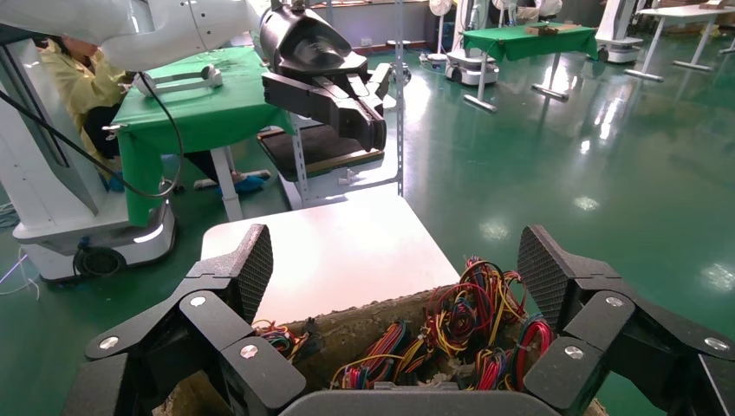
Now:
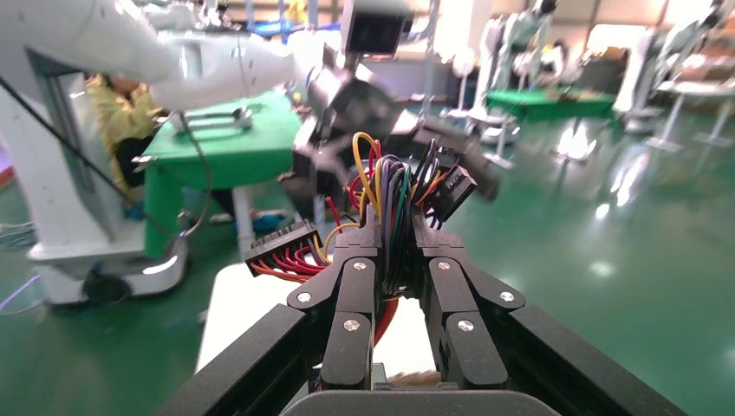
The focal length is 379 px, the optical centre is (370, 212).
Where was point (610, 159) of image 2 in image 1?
[592, 92]
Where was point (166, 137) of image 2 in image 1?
[134, 103]
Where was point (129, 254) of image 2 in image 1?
[116, 225]
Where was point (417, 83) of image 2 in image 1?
[391, 26]
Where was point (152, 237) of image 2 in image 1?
[136, 207]
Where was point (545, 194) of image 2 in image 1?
[528, 133]
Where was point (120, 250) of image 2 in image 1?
[105, 223]
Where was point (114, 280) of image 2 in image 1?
[105, 252]
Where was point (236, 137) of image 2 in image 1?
[207, 97]
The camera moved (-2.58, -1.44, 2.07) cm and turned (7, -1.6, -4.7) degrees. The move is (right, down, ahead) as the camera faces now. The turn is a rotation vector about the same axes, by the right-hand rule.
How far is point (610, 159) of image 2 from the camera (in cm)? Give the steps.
Same point in image 1: (592, 92)
Lens distortion: small
Without the rotation = (592, 92) rotated by (-7, 1.6, 4.7) degrees = (607, 158)
Disparity in x = 607 - 610 = -3 px, too small to triangulate
Depth by eye: about 380.6 cm
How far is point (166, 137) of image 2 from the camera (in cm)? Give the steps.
Same point in image 1: (134, 103)
Lens distortion: small
Without the rotation = (134, 103) rotated by (-7, 1.6, 4.7) degrees = (162, 135)
Disparity in x = 162 - 166 = -4 px, too small to triangulate
Depth by eye: about 147.7 cm
